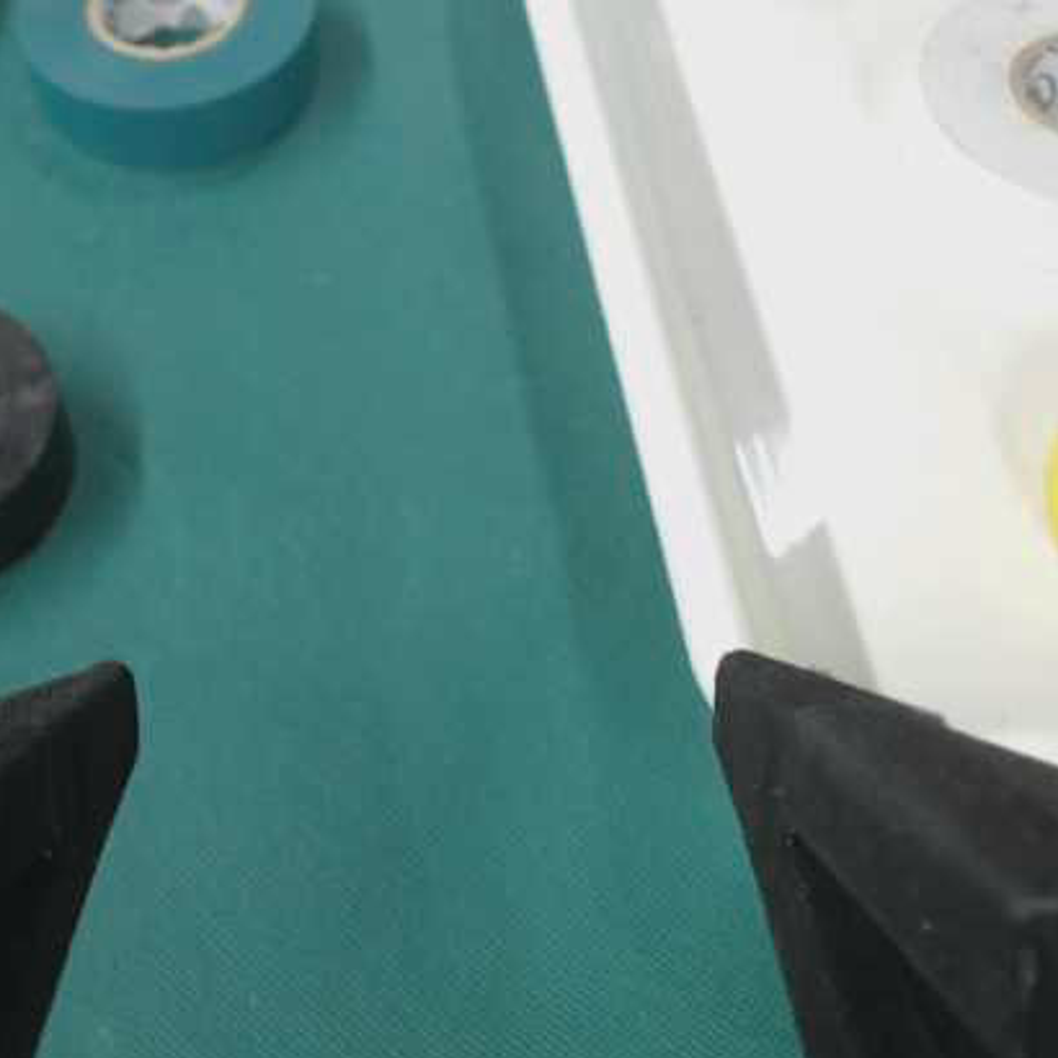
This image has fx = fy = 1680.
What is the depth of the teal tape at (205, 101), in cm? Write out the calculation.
Physical size ≈ 6.3 cm
Edges: (39, 83), (313, 83)
Size in the image = 313 − 39 = 274 px
Depth = focal length × physical size / size in the image = 1680 × 6.3 / 274 = 38.6 cm
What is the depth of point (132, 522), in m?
0.34
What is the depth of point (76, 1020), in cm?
28.2
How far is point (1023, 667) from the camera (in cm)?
31.1
